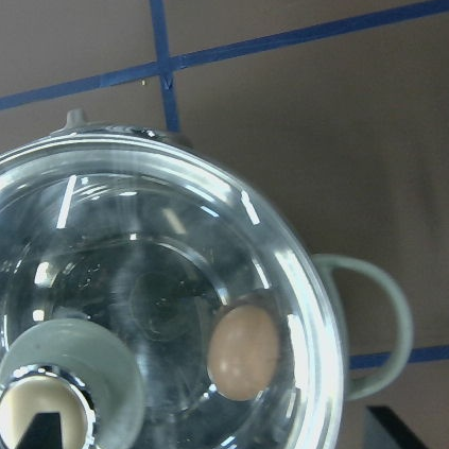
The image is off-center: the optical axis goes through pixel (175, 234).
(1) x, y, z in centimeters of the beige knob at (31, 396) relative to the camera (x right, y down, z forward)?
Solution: [-5.5, 6.2, 18.7]
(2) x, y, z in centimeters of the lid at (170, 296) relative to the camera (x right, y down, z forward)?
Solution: [-0.3, 4.0, 31.4]
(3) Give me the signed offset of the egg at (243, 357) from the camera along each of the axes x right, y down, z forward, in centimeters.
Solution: [3.9, 7.0, 28.2]
